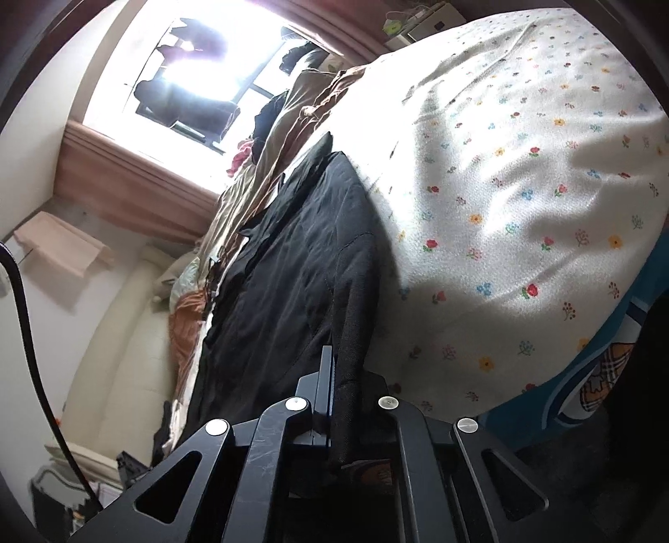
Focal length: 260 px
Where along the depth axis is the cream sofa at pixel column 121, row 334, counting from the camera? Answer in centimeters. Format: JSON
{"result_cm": 116.3}
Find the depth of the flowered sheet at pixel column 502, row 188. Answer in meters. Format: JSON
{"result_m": 0.102}
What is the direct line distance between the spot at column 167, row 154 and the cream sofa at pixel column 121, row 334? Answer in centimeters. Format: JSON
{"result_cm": 140.0}
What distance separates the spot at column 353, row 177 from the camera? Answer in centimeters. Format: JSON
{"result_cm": 22.2}
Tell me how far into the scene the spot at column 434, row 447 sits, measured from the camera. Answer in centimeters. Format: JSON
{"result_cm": 6.5}
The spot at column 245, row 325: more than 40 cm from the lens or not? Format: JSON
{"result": false}
